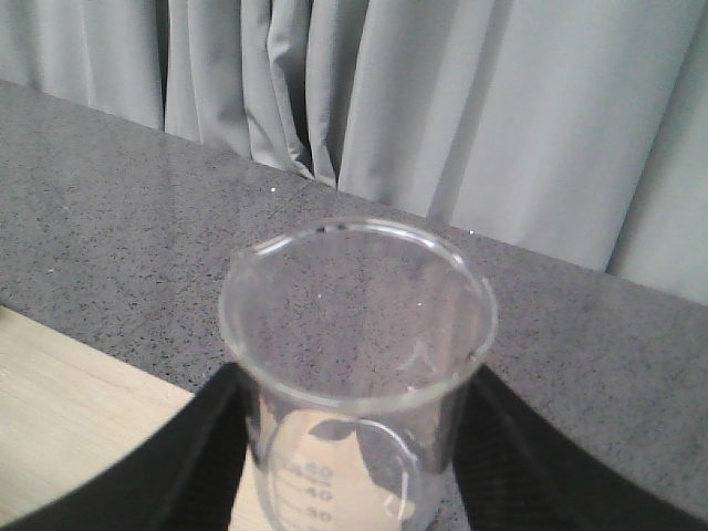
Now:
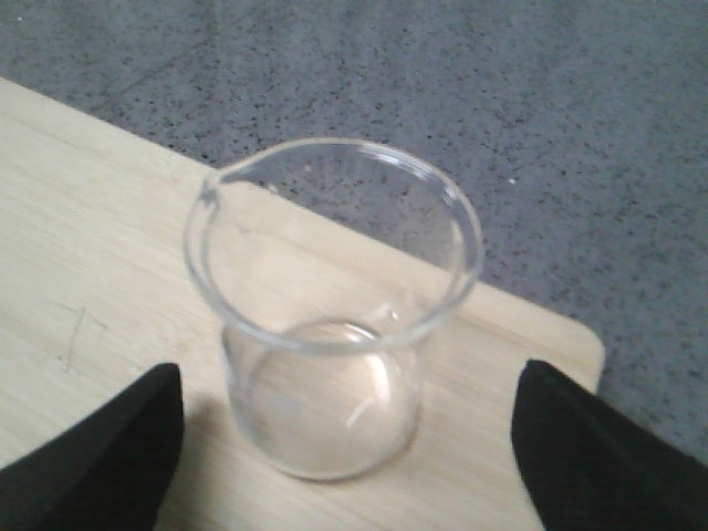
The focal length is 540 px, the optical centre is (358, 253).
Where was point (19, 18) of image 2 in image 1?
[51, 269]
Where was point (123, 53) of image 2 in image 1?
[130, 299]
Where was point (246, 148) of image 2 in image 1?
hidden
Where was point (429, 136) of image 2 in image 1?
[335, 360]
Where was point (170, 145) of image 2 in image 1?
[167, 373]
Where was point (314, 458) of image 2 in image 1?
out of view
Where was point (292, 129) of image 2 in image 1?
hidden
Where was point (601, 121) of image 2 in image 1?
hidden
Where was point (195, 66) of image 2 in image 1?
[180, 309]
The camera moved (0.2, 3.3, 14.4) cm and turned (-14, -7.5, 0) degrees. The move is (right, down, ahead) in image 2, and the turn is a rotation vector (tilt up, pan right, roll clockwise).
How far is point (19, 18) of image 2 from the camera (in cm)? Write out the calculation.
Match in image 1: (51, 269)
Lens distortion: small
Corrected for the turn = (51, 269) rotated by (14, 7.5, 0) degrees = (133, 138)
Parallax in y = 138 - 18 = 120 px
Pixels from centre = 138 - 253 = -115 px
Depth = (focal length × move down - pixels from centre × move ahead) / parallax = (540 × 3.3 - (-115) × 14.4) / 120 = (1782 - (-1656)) / 120 = 3438 / 120 = 28.6 cm
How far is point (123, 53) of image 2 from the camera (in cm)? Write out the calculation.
Match in image 1: (130, 299)
Lens distortion: small
Corrected for the turn = (130, 299) rotated by (14, 7.5, 0) degrees = (208, 167)
Parallax in y = 167 - 53 = 114 px
Pixels from centre = 167 - 253 = -86 px
Depth = (focal length × move down - pixels from centre × move ahead) / parallax = (540 × 3.3 - (-86) × 14.4) / 114 = (1782 - (-1238.4)) / 114 = 3020.4 / 114 = 26.5 cm
